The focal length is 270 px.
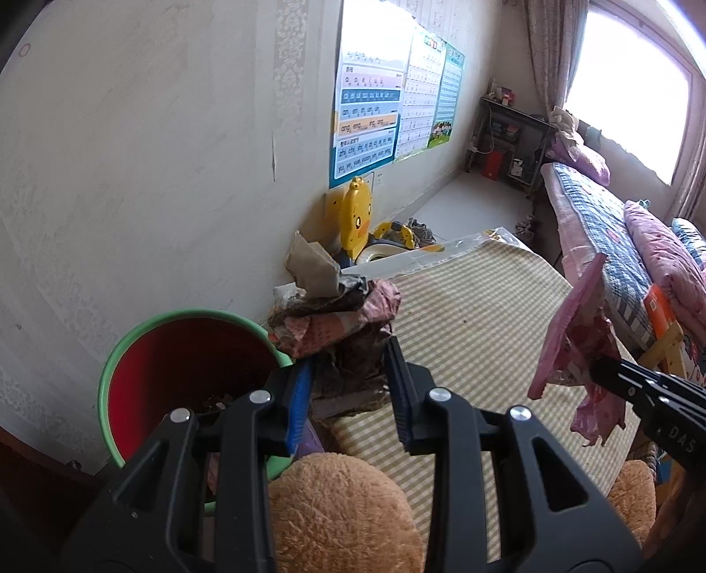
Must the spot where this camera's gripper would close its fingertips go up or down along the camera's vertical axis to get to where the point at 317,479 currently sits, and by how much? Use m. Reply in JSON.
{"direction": "down", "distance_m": 0.113}

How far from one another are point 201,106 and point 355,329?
1.435ft

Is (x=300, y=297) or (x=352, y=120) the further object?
(x=352, y=120)

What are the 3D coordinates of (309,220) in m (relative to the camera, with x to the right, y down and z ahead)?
(-0.115, -0.156, 0.736)

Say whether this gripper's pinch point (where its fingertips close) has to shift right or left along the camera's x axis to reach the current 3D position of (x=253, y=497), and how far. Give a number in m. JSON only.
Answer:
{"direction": "left", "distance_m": 0.021}

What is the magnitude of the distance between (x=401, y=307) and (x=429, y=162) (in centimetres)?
124.9

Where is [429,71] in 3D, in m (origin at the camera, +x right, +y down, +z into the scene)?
(0.327, -0.861, 0.862)

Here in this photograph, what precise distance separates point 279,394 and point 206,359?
0.319 m

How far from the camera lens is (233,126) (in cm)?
39.7

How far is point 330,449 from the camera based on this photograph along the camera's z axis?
0.253 m

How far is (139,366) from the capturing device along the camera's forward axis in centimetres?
25.9

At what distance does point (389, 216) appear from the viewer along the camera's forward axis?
4.009 feet

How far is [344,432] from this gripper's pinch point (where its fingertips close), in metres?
0.166

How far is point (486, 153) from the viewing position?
2061mm

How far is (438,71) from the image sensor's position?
36.23 inches

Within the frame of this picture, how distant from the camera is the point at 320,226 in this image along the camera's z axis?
79.5 cm

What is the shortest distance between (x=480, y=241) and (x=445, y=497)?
0.545 meters

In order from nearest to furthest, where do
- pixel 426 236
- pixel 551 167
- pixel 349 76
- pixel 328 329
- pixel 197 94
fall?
pixel 328 329
pixel 197 94
pixel 349 76
pixel 426 236
pixel 551 167

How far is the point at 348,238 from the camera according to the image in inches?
30.15

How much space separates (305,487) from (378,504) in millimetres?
54

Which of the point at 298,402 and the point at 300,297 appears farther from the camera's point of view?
the point at 300,297

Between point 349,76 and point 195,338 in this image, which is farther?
point 349,76

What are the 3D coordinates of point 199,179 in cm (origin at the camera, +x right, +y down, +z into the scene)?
(-26.3, -16.9, 39.7)

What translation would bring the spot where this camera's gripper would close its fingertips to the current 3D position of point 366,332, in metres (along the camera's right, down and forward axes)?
(0.007, -0.012, -0.019)

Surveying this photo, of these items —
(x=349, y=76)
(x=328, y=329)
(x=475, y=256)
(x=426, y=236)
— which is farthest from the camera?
(x=426, y=236)

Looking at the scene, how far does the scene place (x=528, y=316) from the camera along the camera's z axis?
0.376 m

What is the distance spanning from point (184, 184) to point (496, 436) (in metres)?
0.493
